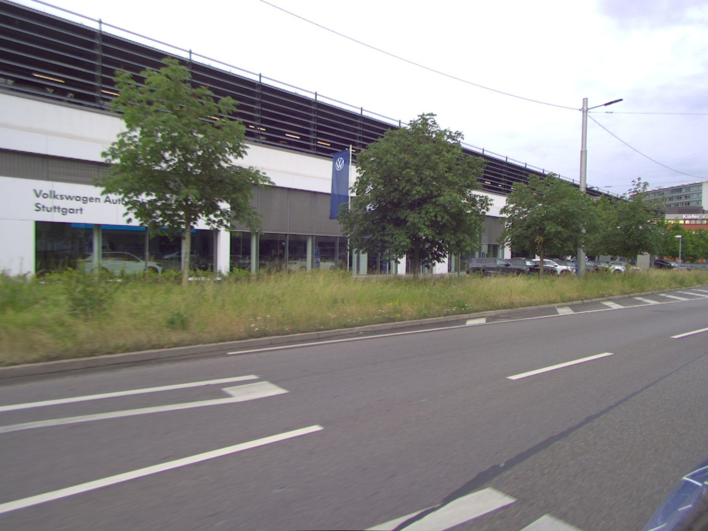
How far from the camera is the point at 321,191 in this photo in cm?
3200

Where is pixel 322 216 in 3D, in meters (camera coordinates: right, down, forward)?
(-2.29, -3.47, 32.24)

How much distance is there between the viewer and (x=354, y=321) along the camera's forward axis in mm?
9736

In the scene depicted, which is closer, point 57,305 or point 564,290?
point 57,305

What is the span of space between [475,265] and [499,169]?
22399 millimetres

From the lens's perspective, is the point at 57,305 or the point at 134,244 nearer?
the point at 57,305

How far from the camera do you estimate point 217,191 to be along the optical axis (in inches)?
524

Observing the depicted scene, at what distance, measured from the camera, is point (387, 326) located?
1019 centimetres

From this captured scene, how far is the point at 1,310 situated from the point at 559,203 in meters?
23.7

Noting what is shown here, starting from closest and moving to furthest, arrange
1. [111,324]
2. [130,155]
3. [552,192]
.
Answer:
1. [111,324]
2. [130,155]
3. [552,192]

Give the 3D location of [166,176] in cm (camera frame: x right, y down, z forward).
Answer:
(-612, -280, 1416)

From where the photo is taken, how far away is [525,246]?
1072 inches

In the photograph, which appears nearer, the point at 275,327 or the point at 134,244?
the point at 275,327

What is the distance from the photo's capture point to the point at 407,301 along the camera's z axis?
12.2 m

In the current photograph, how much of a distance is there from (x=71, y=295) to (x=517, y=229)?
991 inches

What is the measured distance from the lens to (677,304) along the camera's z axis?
1672 centimetres

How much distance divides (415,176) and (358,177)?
3032 millimetres

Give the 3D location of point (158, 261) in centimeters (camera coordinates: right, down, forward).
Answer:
(-1327, -26, 2951)

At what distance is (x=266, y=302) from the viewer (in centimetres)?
1029

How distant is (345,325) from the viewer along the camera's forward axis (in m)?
9.54

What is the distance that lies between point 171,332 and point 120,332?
2.57ft

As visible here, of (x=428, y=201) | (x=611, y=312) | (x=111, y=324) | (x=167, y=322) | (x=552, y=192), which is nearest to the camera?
(x=111, y=324)

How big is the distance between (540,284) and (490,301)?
821cm
